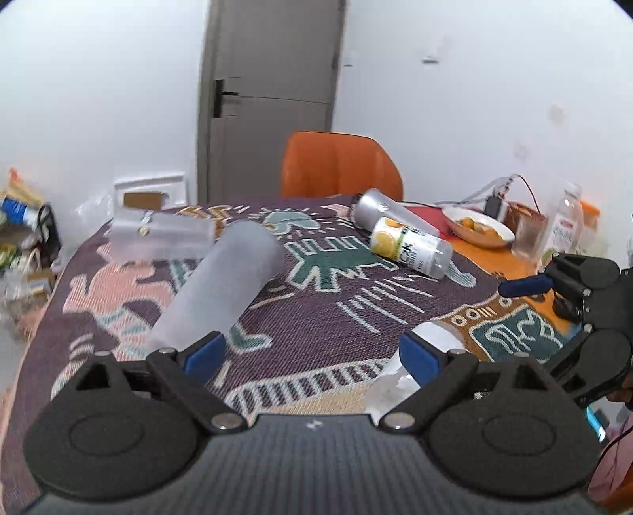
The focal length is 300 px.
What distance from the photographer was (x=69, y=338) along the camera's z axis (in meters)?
0.233

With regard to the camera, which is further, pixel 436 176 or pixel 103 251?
pixel 436 176

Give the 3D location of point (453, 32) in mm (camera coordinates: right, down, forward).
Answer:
(587, -974, 840)

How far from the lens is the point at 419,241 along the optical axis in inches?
16.72

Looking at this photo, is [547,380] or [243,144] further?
[243,144]

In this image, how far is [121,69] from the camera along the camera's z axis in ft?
3.609

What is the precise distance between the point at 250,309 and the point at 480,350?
27.6cm

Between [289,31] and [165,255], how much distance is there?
1739 mm

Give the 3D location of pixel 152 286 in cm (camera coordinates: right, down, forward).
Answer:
(-20.5, 2.7, 33.7)

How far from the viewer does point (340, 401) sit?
23.6cm

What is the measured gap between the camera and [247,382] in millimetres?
240

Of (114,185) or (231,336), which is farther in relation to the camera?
(114,185)

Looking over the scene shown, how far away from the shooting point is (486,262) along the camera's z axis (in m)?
0.543

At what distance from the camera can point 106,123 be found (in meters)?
1.221

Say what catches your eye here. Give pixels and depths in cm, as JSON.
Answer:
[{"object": "patterned cloth", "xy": [301, 317], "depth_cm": 33.0}]

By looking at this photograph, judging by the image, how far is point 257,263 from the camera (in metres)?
0.317

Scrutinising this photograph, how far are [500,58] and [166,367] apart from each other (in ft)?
4.074

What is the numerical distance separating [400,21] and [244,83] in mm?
954
